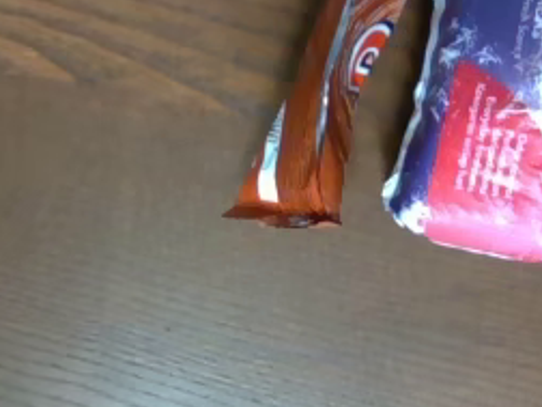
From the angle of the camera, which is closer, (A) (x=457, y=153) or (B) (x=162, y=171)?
(A) (x=457, y=153)

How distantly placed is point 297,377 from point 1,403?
13.6 centimetres

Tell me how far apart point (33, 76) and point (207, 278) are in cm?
12.5

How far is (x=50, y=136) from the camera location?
0.318 m

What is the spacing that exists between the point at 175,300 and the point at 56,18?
143 mm

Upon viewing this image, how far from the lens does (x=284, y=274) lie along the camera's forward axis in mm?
312

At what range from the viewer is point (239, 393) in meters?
0.311

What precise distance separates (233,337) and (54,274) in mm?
86

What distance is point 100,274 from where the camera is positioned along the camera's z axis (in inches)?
12.41

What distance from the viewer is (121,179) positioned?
316 millimetres

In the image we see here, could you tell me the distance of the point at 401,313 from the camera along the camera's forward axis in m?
0.310

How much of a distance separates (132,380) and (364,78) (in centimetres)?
16.9

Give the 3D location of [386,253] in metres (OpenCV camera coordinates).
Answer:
(0.049, 0.021, 0.311)

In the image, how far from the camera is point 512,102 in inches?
9.89

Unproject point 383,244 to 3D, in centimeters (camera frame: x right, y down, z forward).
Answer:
(4.8, 1.7, 31.1)

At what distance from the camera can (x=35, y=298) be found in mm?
316

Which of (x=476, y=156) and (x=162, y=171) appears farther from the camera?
(x=162, y=171)

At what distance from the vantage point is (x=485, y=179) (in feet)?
0.832

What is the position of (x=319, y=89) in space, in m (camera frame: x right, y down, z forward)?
(0.018, -0.045, 0.274)

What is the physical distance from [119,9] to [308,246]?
140 millimetres
